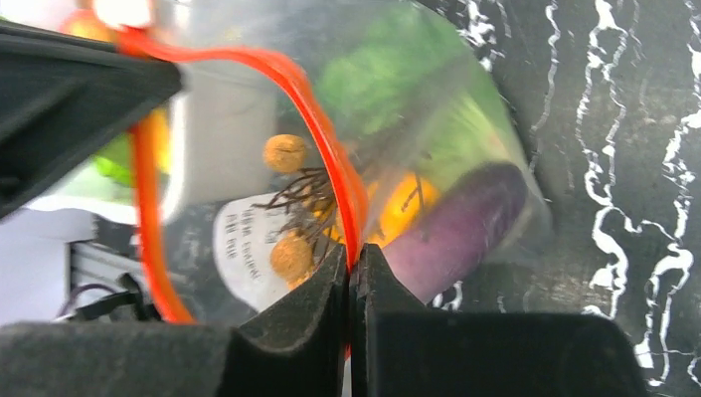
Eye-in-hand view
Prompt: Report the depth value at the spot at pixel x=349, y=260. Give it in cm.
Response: Roughly 13.3 cm from the viewpoint.

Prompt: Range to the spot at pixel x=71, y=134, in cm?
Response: The depth is 17.1 cm.

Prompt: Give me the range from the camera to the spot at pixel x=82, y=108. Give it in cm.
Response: Approximately 16.9 cm.

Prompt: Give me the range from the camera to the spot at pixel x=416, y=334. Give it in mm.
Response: The depth is 33 mm.

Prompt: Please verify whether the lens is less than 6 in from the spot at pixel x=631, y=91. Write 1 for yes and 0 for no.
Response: 0

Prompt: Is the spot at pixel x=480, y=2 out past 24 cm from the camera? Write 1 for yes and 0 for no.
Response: 1

